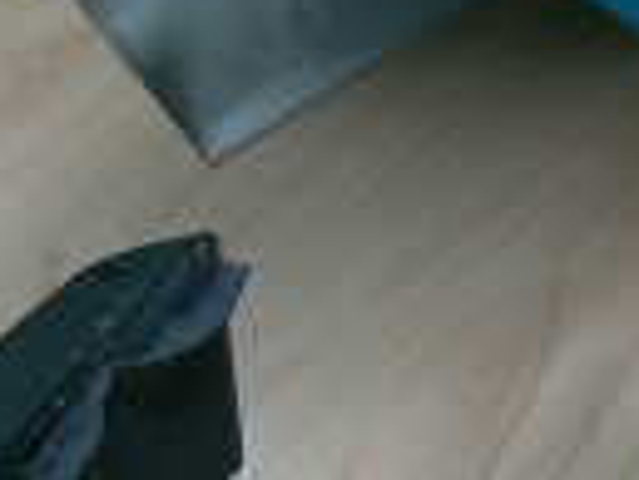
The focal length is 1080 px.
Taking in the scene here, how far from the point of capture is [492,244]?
214mm

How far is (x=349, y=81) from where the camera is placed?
26.0cm

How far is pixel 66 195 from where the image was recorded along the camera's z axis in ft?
0.903

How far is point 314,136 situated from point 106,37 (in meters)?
0.080

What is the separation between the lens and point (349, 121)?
0.827 feet

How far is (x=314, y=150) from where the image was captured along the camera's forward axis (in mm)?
250

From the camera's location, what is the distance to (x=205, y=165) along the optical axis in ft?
0.860

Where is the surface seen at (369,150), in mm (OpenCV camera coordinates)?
(12, -20, 243)

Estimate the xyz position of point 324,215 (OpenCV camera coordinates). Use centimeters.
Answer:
(0.2, -0.5, 23.7)

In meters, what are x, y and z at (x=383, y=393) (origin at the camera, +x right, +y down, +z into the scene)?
(0.012, 0.029, 0.204)

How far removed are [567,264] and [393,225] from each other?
0.040 meters

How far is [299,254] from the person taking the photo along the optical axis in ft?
0.766

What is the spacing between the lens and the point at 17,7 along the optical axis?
0.334 metres

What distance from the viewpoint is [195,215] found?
253mm

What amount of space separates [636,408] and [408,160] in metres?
0.082

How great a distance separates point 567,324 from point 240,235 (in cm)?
8.0
